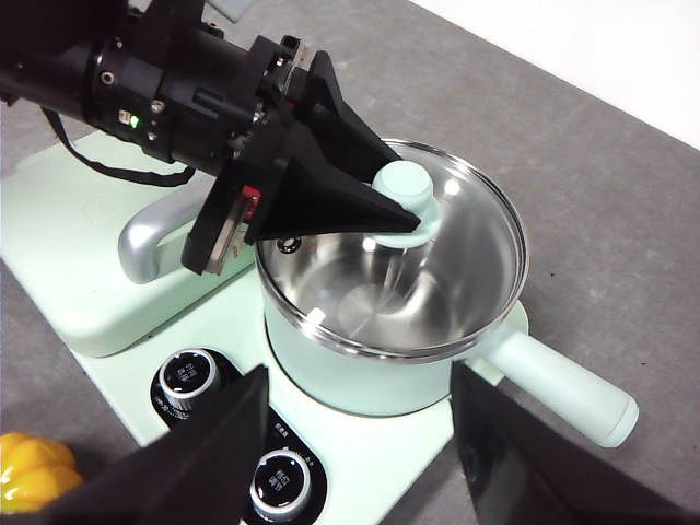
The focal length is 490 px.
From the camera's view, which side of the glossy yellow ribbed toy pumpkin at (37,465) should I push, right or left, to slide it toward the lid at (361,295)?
Left.
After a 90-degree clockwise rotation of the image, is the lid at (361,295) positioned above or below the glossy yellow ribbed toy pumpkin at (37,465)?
Below.
